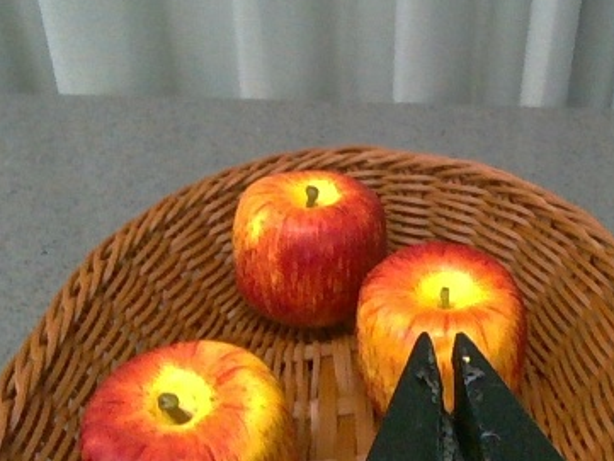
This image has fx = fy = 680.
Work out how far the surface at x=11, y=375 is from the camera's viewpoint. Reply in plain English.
From the viewpoint of this photo, the surface at x=11, y=375 is 9.8 in away.
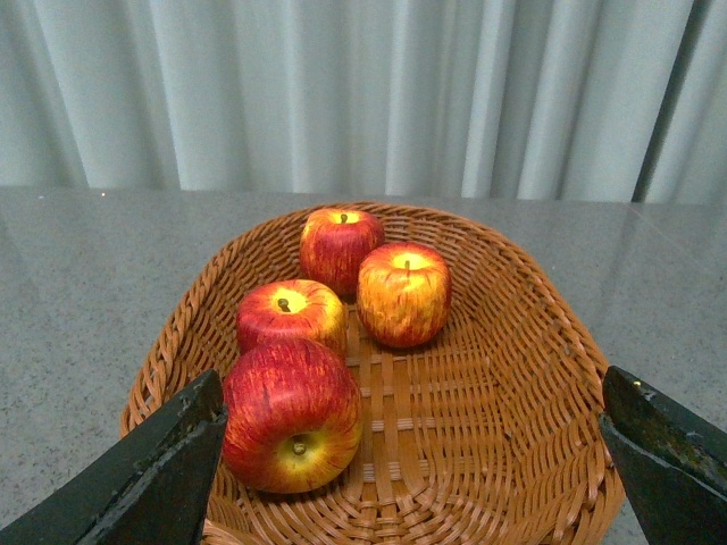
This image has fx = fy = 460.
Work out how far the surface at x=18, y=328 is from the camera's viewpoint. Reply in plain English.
From the viewpoint of this photo, the surface at x=18, y=328 is 14.5 in away.
